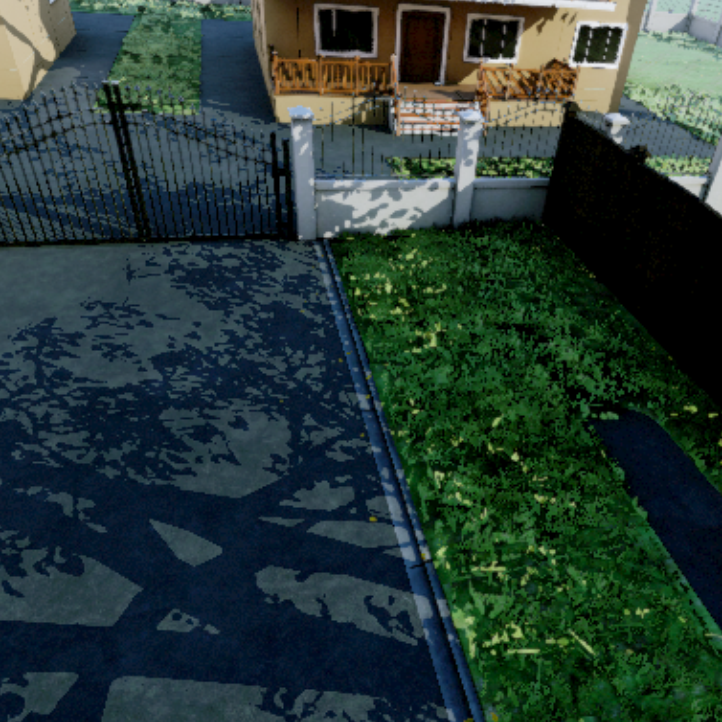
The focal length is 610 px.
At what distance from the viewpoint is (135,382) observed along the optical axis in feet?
31.0

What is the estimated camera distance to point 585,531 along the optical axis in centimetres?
705

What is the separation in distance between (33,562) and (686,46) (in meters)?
43.1

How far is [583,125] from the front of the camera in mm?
12283

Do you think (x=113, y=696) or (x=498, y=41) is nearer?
(x=113, y=696)

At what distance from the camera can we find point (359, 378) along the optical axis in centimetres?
966

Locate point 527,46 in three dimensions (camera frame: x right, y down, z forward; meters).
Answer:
(5.93, -10.81, 21.82)

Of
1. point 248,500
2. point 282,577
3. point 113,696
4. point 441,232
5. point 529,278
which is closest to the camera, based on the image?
point 113,696

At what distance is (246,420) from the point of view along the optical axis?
8781mm

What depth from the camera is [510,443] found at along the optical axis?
8186 millimetres

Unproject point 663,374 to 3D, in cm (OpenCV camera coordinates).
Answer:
(496, 23, 949)

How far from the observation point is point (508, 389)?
9204mm

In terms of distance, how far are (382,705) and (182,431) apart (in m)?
4.58

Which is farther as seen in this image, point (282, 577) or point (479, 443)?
point (479, 443)

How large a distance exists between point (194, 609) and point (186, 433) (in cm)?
275

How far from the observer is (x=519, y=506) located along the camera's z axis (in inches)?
288

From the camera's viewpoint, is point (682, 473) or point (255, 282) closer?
point (682, 473)

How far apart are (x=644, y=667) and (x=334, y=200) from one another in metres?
10.5

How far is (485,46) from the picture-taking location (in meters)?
21.6

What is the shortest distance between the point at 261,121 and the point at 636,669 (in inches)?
736

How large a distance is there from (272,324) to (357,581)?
5328 millimetres

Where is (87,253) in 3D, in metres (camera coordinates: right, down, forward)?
(-5.10, -1.95, 12.64)

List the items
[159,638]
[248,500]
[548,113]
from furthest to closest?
[548,113], [248,500], [159,638]
